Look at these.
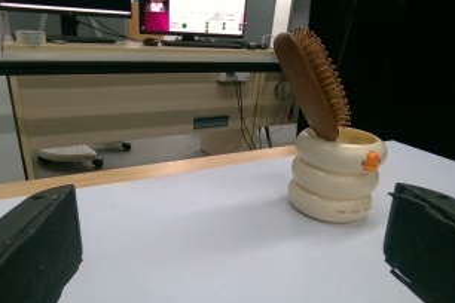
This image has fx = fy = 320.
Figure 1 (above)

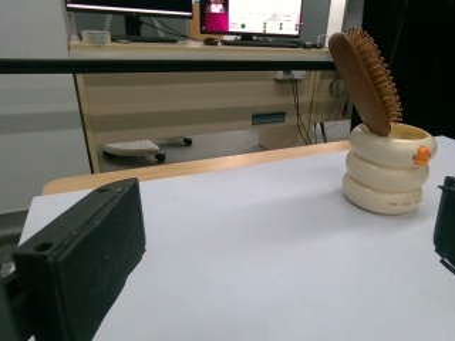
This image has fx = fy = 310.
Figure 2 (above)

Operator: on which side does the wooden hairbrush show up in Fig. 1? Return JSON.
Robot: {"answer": "right"}
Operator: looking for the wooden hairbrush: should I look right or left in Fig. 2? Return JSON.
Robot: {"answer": "right"}
